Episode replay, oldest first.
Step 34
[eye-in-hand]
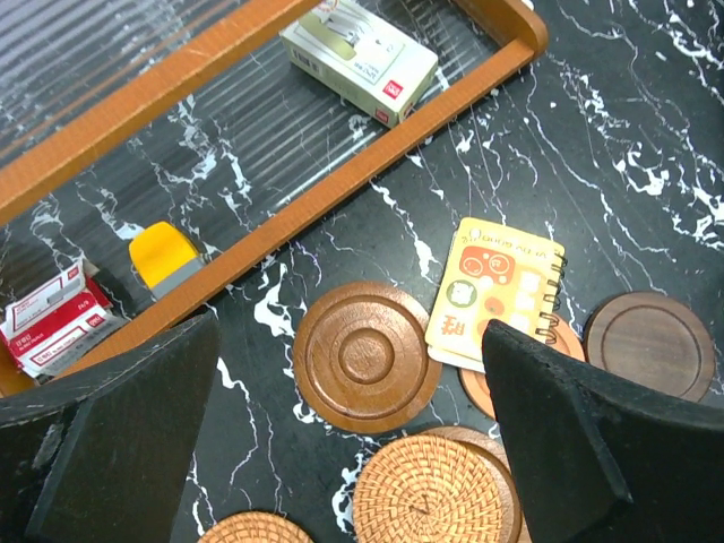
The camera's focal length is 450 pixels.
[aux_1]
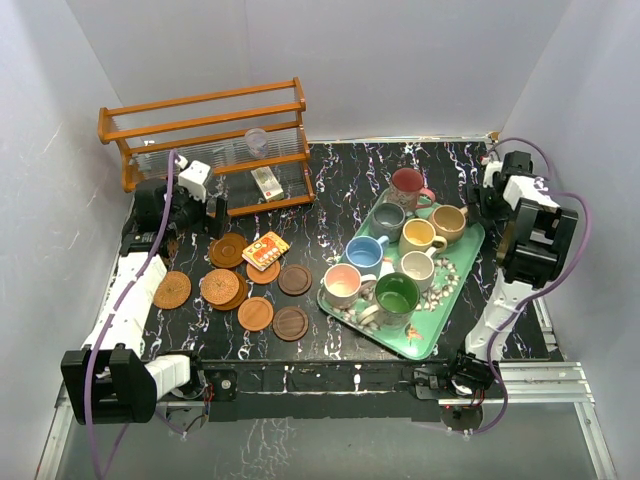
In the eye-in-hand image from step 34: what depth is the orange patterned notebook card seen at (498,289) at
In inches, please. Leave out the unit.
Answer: 12.5
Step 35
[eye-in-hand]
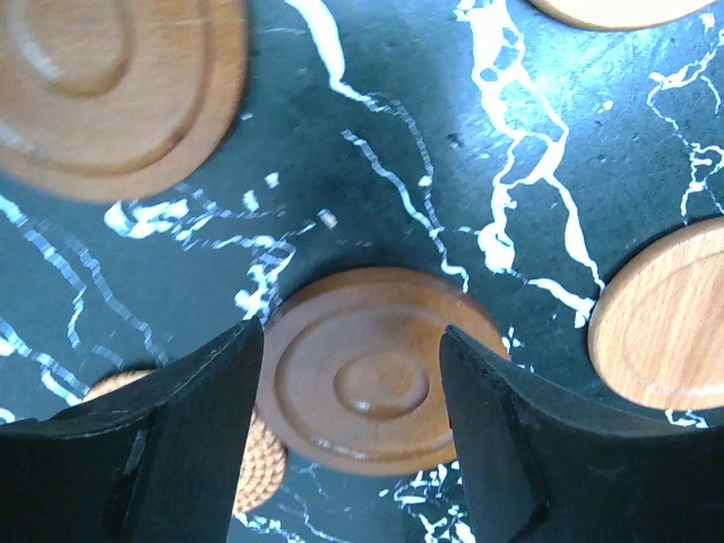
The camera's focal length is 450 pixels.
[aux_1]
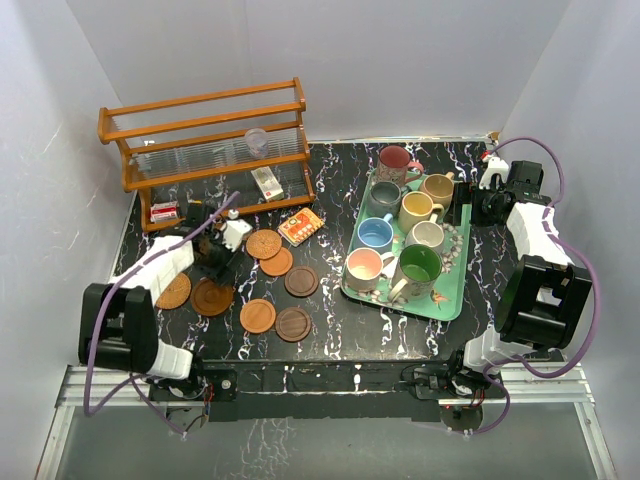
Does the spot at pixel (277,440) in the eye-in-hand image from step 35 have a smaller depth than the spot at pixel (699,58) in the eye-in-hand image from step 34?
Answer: Yes
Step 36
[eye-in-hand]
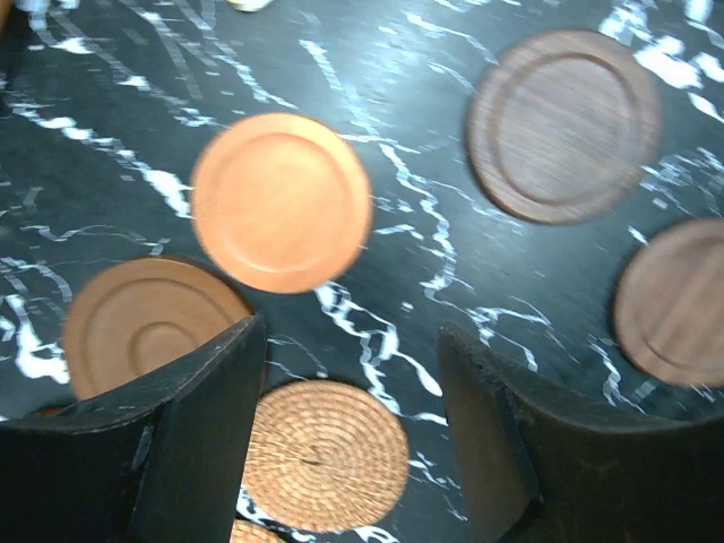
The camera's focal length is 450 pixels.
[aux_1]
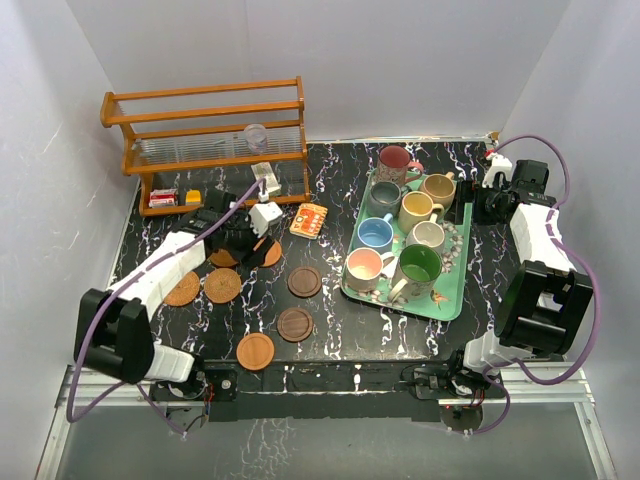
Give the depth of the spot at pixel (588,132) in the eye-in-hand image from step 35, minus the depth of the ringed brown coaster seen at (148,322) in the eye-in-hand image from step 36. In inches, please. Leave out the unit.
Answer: -3.6
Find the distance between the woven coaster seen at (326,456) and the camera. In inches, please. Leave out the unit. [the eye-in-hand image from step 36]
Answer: 9.8
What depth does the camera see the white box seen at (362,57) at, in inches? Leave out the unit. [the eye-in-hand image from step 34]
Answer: 13.2
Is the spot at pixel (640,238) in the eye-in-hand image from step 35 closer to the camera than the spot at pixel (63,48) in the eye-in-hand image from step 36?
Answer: Yes
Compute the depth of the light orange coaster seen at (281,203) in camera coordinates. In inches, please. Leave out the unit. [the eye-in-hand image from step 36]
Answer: 8.7
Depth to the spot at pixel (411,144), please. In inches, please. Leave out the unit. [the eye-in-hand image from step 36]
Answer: 8.6
